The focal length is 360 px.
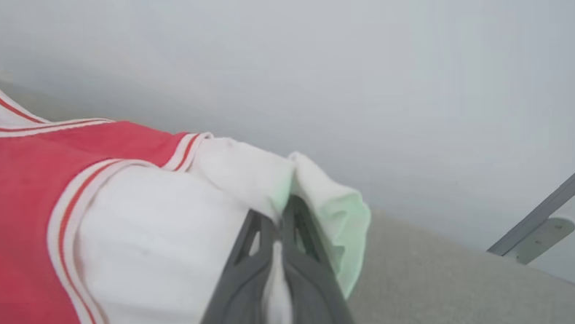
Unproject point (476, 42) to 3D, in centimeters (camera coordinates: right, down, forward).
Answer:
(19.2, -12.1, 37.3)

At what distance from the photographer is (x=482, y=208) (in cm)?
53.6

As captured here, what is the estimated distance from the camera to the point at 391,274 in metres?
0.397

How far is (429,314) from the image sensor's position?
374 mm

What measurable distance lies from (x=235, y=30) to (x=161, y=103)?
202 mm

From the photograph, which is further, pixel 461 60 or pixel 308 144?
pixel 308 144

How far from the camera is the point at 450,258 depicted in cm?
42.6

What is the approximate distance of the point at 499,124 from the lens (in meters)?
0.433

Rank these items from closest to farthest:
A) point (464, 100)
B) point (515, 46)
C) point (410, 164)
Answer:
1. point (515, 46)
2. point (464, 100)
3. point (410, 164)

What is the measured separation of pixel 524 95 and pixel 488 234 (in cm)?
24.9

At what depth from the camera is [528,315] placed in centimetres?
39.4

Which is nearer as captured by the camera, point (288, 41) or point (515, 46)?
point (515, 46)

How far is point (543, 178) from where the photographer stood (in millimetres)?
461

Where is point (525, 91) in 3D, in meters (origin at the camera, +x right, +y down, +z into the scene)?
(0.254, -0.076, 0.395)

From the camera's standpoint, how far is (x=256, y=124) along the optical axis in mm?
545

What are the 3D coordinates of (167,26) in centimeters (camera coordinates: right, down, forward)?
(-15.6, -17.7, 45.9)

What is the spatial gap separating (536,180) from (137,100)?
58.1 cm

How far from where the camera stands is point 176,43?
0.476m

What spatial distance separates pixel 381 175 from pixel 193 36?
0.330 metres

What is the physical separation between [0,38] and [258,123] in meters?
0.463

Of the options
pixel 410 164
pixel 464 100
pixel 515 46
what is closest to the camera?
pixel 515 46

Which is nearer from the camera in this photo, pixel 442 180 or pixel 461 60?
pixel 461 60
